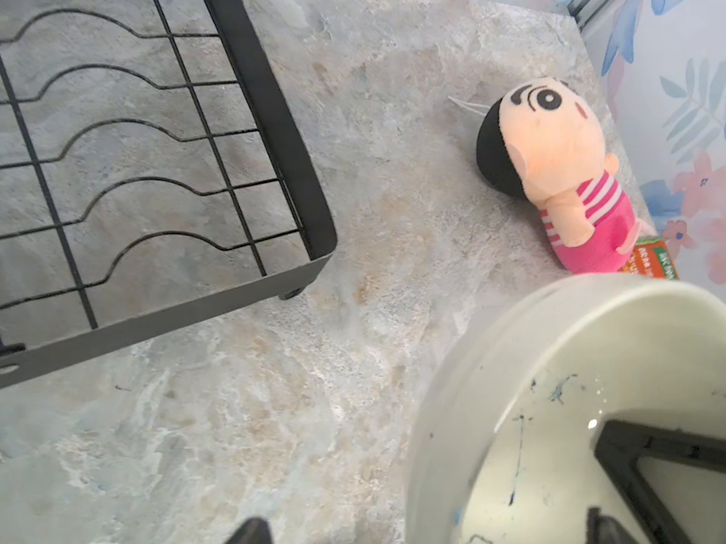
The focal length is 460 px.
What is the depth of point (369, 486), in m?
0.30
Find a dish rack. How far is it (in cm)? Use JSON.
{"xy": [49, 182], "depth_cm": 26.4}
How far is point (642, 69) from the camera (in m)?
0.60
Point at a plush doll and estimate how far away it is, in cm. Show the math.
Pixel: (541, 156)
Endpoints: (499, 100), (632, 247)
Apparent size = √((632 − 499)² + (247 − 100)²) = 198 px
Physical size ≈ 16.5 cm
Distance = focal length × physical size / apparent size = 460 × 16.5 / 198 = 38.3 cm
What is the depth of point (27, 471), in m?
0.23
